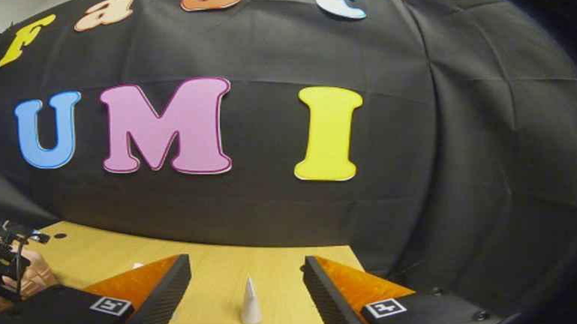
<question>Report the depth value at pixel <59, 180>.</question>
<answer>~46.4 cm</answer>
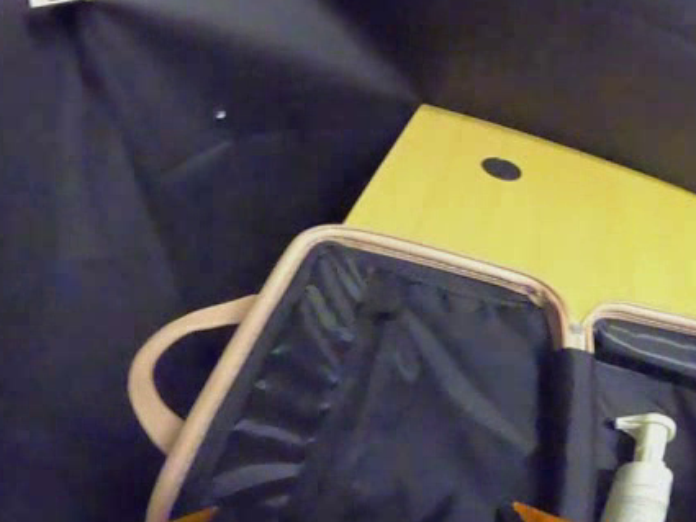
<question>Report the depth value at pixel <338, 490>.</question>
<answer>~29.7 cm</answer>
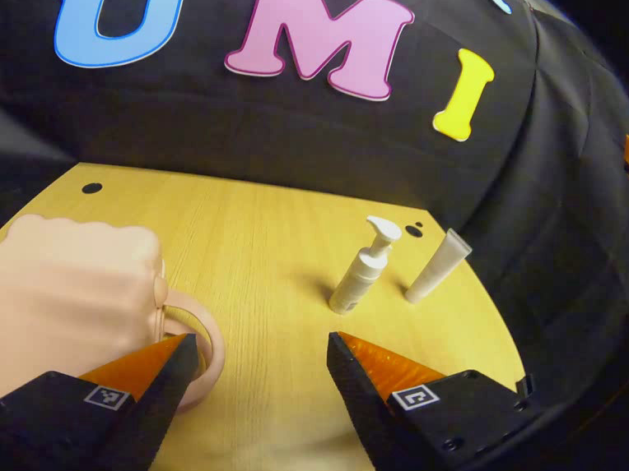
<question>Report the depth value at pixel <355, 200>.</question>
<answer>~79.2 cm</answer>
